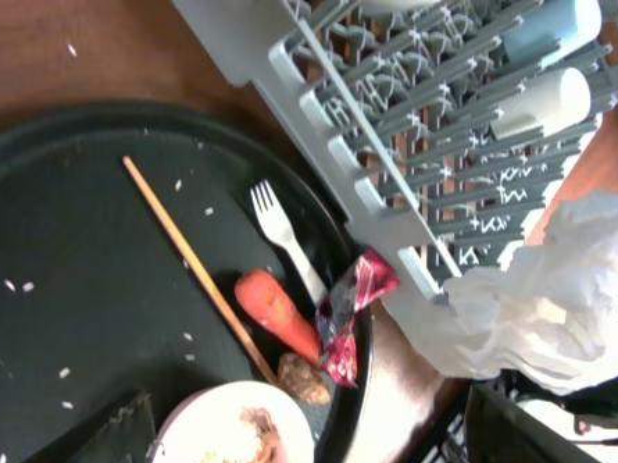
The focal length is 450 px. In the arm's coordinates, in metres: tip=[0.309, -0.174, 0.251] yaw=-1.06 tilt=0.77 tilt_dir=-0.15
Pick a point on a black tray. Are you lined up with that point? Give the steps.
Black tray: at (59, 230)
Spot straight below the gripper: (122, 337)
Gap right in the image: about -0.045 m
Gap up in the image: about 0.072 m
Image right, in the arm's axes = (cos(yaw), sin(yaw)) = (cos(-1.06), sin(-1.06)) = (0.489, -0.872)
Image up, in the arm's axes = (-sin(yaw), cos(yaw)) = (0.872, 0.489)
Move = gap right * image right + gap up * image up = -0.045 * (0.489, -0.872) + 0.072 * (0.872, 0.489) = (0.041, 0.074) m
Goal = tip + move = (0.309, -0.174) + (0.041, 0.074) = (0.350, -0.100) m
Length of the move = sqrt(0.041^2 + 0.074^2) = 0.085 m
Lined up (within 0.02 m)? 0.085 >= 0.02, so no
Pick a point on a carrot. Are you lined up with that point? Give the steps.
Carrot: at (265, 303)
Spot straight below the gripper: (122, 337)
Gap right in the image: about 0.098 m
Gap up in the image: about 0.025 m
Image right, in the arm's axes = (cos(yaw), sin(yaw)) = (cos(-1.06), sin(-1.06)) = (0.489, -0.872)
Image up, in the arm's axes = (-sin(yaw), cos(yaw)) = (0.872, 0.489)
Move = gap right * image right + gap up * image up = 0.098 * (0.489, -0.872) + 0.025 * (0.872, 0.489) = (0.070, -0.073) m
Goal = tip + move = (0.309, -0.174) + (0.070, -0.073) = (0.379, -0.247) m
Length of the move = sqrt(0.070^2 + (-0.073)^2) = 0.101 m
Lined up (within 0.02 m)? 0.101 >= 0.02, so no
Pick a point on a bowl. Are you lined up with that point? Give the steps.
Bowl: at (192, 431)
Spot straight below the gripper: (122, 337)
Gap right in the image: about 0.046 m
Gap up in the image: about -0.065 m
Image right, in the arm's axes = (cos(yaw), sin(yaw)) = (cos(-1.06), sin(-1.06)) = (0.489, -0.872)
Image up, in the arm's axes = (-sin(yaw), cos(yaw)) = (0.872, 0.489)
Move = gap right * image right + gap up * image up = 0.046 * (0.489, -0.872) + (-0.065) * (0.872, 0.489) = (-0.034, -0.072) m
Goal = tip + move = (0.309, -0.174) + (-0.034, -0.072) = (0.275, -0.246) m
Length of the move = sqrt((-0.034)^2 + (-0.072)^2) = 0.080 m
Lined up (within 0.02 m)? 0.080 >= 0.02, so no
